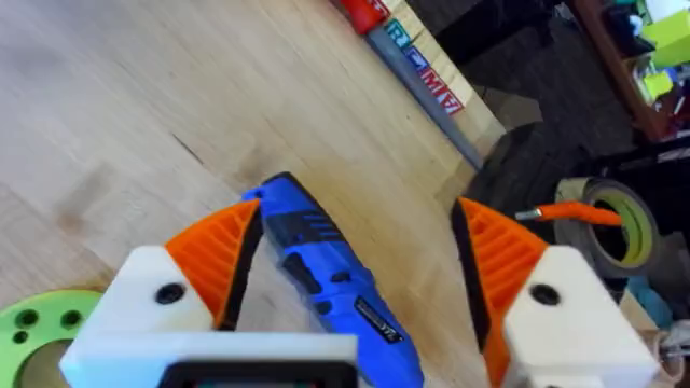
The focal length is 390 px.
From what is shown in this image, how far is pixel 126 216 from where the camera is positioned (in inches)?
10.08

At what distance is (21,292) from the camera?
0.720 feet

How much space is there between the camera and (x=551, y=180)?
0.43 metres

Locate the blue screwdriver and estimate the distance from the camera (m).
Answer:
[322, 268], 0.284 m

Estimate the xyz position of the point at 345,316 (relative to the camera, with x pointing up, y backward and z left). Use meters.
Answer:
(-0.092, -0.283, 0.003)

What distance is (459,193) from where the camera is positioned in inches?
17.14

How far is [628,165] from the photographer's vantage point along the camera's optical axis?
2232 mm

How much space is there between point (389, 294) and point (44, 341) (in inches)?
9.71

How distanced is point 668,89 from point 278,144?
49.80 inches

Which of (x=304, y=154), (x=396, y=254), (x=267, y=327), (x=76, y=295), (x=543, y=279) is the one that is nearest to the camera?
(x=543, y=279)

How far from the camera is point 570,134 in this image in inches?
89.41

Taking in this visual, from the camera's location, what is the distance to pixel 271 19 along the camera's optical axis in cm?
35.3

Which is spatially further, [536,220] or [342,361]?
[536,220]

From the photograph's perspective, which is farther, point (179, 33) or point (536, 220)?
point (536, 220)

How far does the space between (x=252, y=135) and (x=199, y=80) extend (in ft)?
0.19

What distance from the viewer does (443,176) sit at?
42.9 centimetres

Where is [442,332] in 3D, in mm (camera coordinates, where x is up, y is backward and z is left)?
(-139, -380, -89)

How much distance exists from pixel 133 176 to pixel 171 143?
3.5 centimetres
